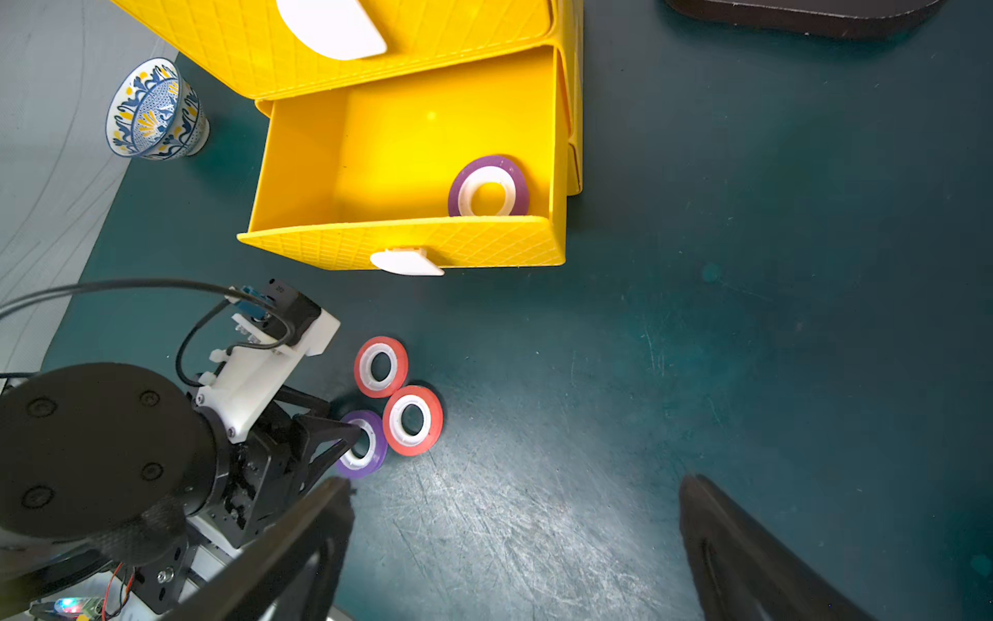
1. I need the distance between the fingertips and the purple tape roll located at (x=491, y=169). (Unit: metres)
0.190
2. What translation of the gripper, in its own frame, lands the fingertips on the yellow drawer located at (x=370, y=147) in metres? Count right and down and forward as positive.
[-0.106, -0.069, 0.227]
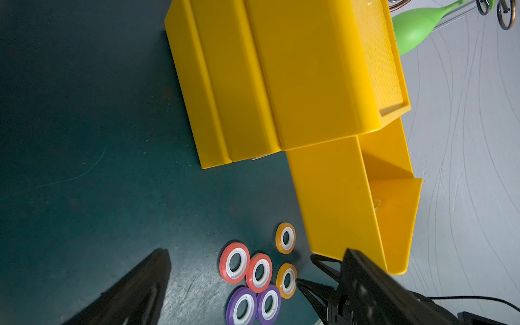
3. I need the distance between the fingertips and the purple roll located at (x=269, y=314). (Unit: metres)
0.286
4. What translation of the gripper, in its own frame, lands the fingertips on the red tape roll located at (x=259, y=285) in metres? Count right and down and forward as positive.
[0.003, 0.217, 0.113]
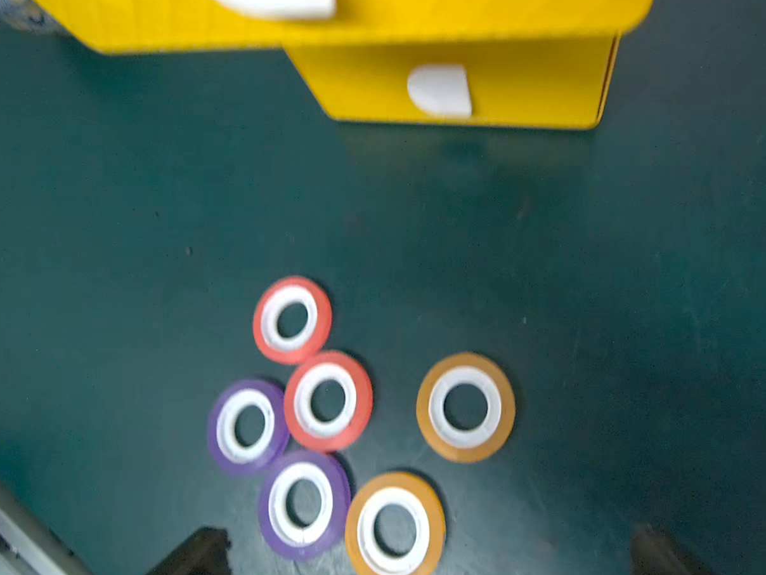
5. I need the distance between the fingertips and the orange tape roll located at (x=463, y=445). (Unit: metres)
0.142
